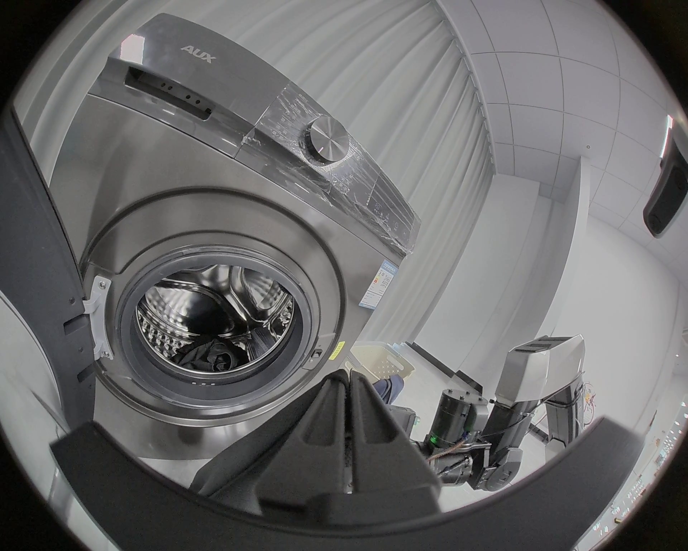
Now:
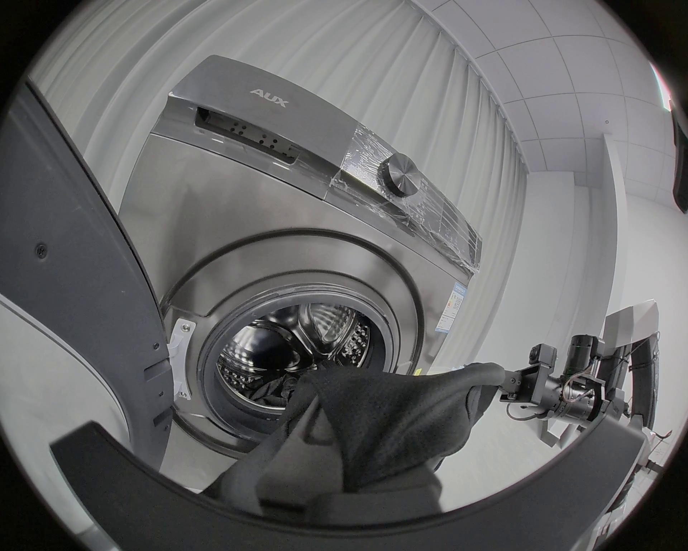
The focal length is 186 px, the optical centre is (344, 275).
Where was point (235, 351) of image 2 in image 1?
[169, 315]
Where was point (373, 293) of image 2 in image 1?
[288, 261]
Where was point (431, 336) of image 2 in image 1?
[353, 310]
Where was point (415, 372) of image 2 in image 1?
[337, 346]
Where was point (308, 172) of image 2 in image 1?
[223, 130]
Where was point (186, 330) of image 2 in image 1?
[102, 288]
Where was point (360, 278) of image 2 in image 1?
[274, 244]
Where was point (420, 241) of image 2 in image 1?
[343, 212]
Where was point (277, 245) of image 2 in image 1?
[186, 202]
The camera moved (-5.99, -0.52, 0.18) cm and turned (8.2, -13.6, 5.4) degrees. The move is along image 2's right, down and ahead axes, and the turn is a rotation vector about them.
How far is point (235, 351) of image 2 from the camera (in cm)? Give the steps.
Match in image 1: (169, 315)
Lens distortion: too large to triangulate
Depth ≈ 48.5 cm
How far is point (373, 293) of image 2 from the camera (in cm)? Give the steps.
Match in image 1: (288, 261)
Lens distortion: small
With the camera's turn undone = (288, 261) rotated by (-8.2, 13.6, -5.4) degrees = (334, 291)
Disparity in x = 334 - 373 = -39 px
Pixels from centre = 334 - 344 = -10 px
Depth = (focal length × move right - pixels from centre × move ahead) / disparity = (186 × (-5.99) - (-10) × 0.18) / (-39) = (-1114.14 - (-1.8)) / (-39) = -1112.34 / (-39) = 28.5 cm
